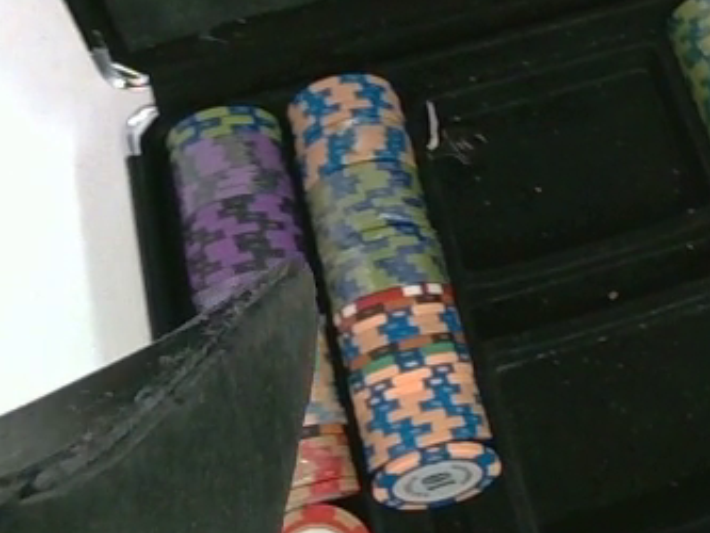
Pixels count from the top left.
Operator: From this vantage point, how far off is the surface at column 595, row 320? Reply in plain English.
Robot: The depth of the surface at column 595, row 320 is 31.3 centimeters.
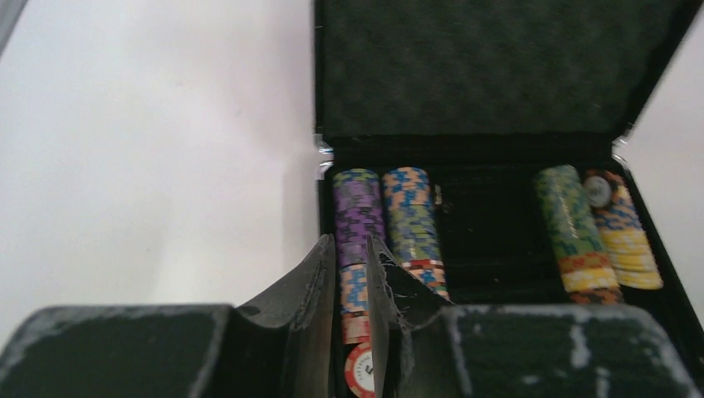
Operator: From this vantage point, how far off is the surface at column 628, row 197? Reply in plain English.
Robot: The depth of the surface at column 628, row 197 is 31.5 centimeters.
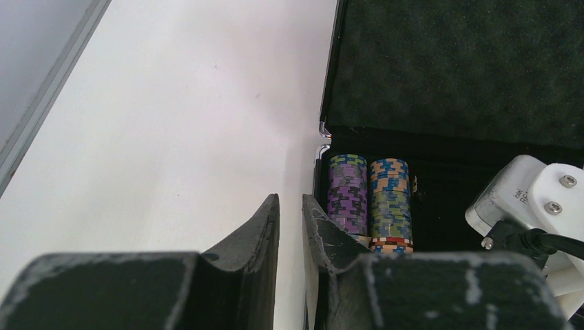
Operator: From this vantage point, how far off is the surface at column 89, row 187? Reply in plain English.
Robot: The depth of the surface at column 89, row 187 is 31.6 centimeters.
